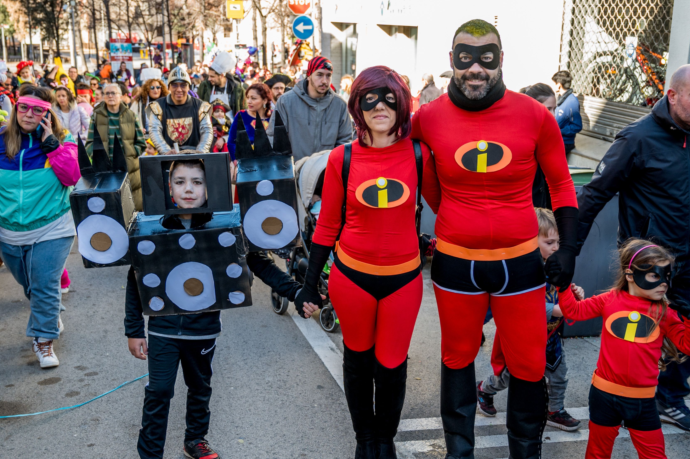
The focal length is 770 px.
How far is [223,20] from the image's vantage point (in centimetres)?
6313

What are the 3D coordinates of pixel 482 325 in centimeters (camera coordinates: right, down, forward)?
(67, 47, 369)

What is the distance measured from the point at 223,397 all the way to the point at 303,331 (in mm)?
1394

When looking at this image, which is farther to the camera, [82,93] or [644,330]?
[82,93]

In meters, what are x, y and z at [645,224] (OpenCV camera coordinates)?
(1.70, -0.03, 4.25)

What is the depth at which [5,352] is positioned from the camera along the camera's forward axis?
19.5 feet

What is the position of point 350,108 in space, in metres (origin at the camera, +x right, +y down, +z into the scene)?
(0.03, -0.57, 3.63)

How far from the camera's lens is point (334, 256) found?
4.49 metres

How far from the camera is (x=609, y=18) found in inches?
404

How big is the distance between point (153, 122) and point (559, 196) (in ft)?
19.0

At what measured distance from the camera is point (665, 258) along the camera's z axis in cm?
336

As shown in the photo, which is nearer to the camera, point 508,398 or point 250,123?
point 508,398

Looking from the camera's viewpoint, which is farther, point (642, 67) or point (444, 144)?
point (642, 67)

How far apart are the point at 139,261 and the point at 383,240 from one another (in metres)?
1.14

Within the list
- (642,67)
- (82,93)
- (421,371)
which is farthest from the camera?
(82,93)

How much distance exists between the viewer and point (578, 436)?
4.35 meters

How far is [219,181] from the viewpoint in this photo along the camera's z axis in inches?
142

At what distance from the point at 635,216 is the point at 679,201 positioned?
27cm

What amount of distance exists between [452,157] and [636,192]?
1410 mm

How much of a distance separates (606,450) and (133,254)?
2362 mm

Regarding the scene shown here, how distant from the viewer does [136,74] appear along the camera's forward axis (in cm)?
3756

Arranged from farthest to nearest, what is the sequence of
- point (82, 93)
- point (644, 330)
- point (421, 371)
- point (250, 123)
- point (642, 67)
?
point (82, 93) → point (642, 67) → point (250, 123) → point (421, 371) → point (644, 330)

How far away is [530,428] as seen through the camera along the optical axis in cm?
375
